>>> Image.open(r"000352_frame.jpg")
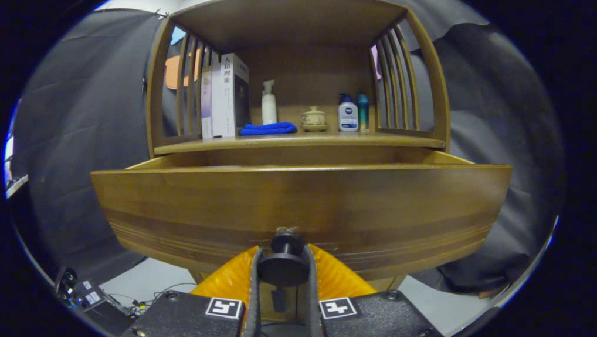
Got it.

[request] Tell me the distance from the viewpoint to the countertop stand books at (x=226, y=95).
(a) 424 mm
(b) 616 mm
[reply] a
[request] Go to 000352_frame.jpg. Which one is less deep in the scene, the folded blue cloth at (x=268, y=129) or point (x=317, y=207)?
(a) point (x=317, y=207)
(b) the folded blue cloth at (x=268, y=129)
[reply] a
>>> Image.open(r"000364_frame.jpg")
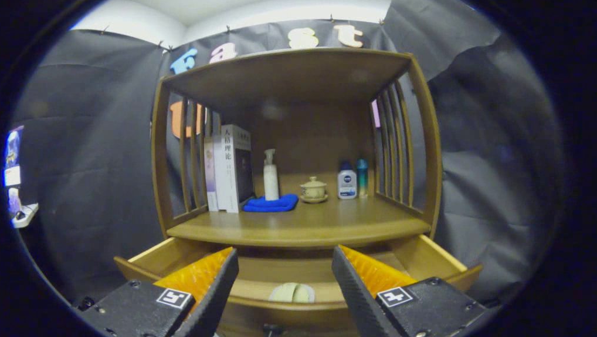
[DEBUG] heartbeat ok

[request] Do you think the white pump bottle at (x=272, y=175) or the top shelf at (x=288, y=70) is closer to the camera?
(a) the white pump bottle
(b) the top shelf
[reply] b
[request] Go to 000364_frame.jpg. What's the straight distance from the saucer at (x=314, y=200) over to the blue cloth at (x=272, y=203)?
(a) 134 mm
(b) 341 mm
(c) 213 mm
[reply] a
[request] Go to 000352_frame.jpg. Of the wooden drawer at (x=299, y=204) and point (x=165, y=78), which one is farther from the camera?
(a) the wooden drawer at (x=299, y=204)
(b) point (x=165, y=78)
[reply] b
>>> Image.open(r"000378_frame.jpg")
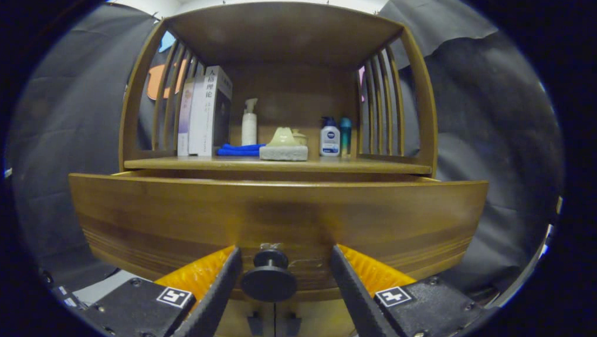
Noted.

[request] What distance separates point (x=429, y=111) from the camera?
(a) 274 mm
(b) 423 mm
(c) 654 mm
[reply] a
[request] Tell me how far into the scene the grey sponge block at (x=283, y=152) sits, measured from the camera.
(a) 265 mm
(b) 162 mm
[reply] a
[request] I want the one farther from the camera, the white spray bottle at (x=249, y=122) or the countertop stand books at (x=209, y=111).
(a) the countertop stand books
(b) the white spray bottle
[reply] b
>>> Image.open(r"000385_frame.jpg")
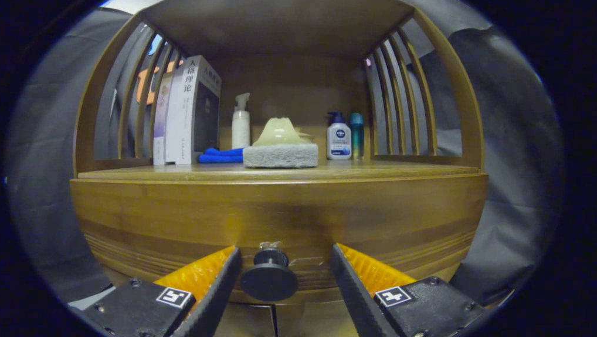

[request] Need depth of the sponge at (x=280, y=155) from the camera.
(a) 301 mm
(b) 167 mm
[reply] b
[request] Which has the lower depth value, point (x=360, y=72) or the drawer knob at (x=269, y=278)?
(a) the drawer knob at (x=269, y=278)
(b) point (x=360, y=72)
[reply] a
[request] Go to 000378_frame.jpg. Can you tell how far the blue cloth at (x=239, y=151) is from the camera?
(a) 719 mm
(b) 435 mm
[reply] b
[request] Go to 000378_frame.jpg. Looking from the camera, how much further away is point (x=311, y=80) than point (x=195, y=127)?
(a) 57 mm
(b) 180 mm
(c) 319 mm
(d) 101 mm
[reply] b
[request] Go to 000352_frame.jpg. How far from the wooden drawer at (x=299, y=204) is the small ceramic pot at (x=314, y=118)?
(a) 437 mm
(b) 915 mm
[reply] a
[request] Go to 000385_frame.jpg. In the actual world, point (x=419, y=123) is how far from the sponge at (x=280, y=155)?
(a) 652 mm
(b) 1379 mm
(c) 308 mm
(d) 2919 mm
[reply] c
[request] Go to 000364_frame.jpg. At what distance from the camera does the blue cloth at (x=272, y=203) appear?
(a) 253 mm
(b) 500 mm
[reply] b
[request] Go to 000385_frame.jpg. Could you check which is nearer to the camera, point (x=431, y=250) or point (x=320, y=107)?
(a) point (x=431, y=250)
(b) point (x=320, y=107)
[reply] a
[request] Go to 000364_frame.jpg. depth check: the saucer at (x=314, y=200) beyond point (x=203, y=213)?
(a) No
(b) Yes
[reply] b
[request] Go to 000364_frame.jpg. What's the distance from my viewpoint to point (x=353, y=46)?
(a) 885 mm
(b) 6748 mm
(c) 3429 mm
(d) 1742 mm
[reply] a
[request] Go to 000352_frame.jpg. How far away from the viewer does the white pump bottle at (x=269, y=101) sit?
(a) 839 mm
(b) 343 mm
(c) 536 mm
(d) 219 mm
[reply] c
